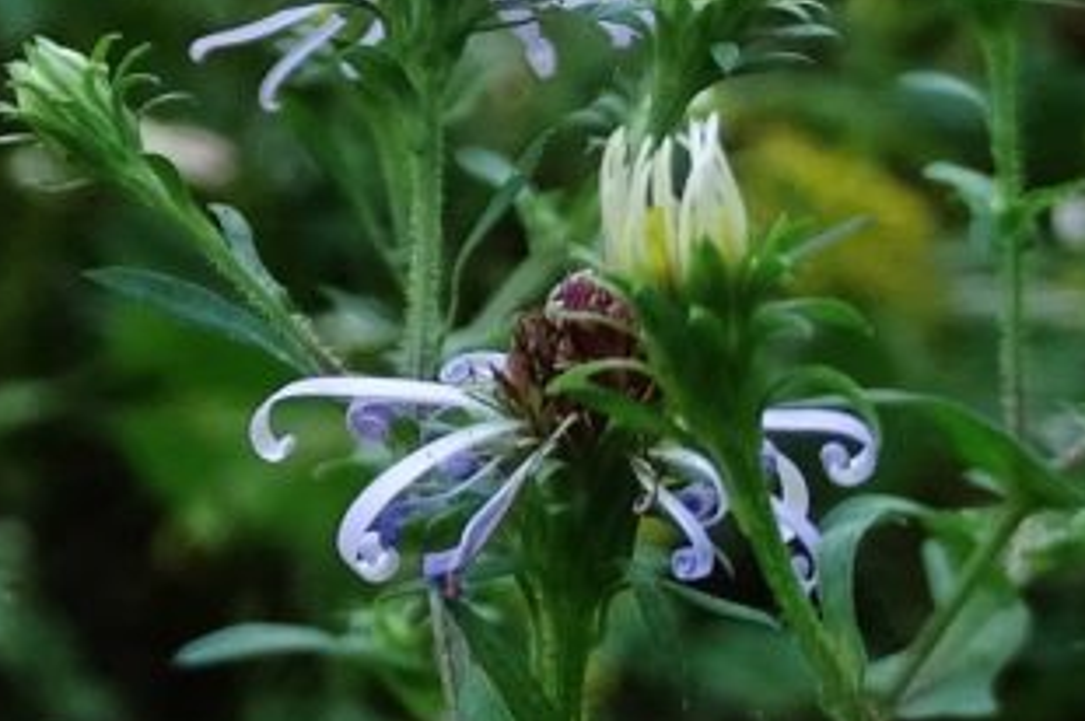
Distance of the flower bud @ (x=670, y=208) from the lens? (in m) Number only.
0.186
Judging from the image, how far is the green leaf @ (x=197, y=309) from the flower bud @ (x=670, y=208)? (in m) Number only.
0.034
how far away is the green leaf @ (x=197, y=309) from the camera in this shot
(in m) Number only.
0.213
